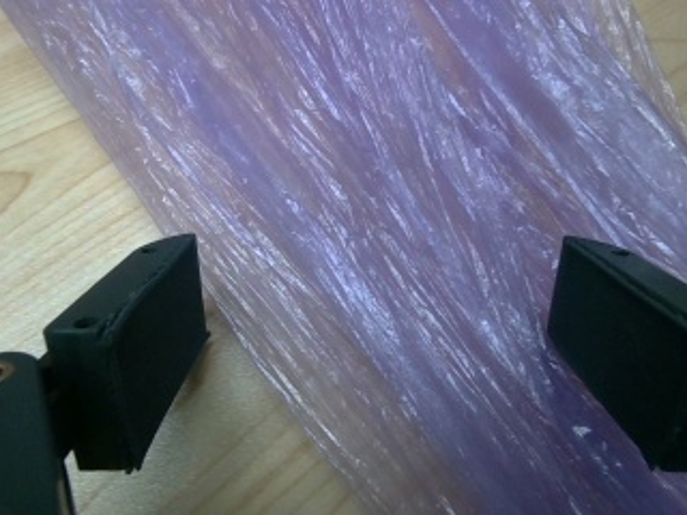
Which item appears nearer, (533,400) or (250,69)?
(533,400)

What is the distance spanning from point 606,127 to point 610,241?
0.108 ft

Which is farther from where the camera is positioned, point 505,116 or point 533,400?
point 505,116

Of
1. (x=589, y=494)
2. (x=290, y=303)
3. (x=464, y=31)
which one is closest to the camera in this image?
(x=589, y=494)

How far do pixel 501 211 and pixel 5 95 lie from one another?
0.434 ft

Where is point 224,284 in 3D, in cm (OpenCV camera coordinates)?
(-2.7, 0.6, 10.5)

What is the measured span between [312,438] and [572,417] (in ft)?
0.165

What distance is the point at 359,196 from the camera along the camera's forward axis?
4.19 inches

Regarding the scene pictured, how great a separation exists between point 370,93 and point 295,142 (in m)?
0.026

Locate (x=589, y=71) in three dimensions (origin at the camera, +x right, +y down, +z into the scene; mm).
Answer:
(67, -51, 127)

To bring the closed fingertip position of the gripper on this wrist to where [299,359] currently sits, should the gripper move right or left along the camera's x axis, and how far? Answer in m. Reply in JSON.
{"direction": "left", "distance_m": 0.019}

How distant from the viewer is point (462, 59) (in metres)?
0.128

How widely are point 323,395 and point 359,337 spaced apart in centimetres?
1.5

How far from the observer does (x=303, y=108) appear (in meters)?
0.117

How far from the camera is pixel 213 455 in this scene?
9.2cm

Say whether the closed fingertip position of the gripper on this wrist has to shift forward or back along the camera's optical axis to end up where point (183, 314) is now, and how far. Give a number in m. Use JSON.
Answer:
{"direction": "back", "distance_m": 0.033}

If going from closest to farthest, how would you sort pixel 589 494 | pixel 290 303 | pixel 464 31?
pixel 589 494 < pixel 290 303 < pixel 464 31

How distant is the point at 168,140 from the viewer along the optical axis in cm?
11.3

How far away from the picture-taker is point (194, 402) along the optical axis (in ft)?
0.314

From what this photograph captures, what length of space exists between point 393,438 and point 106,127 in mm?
105

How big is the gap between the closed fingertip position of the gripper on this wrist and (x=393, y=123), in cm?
3.6

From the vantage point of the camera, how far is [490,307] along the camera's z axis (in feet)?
0.316

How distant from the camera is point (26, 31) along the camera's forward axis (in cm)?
13.4

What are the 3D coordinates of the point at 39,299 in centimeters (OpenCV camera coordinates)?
(-6.7, 0.9, 10.2)

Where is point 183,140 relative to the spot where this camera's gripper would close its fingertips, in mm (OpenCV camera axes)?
(-48, -30, 1)

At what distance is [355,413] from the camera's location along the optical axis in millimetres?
97

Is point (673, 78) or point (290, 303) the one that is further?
point (673, 78)
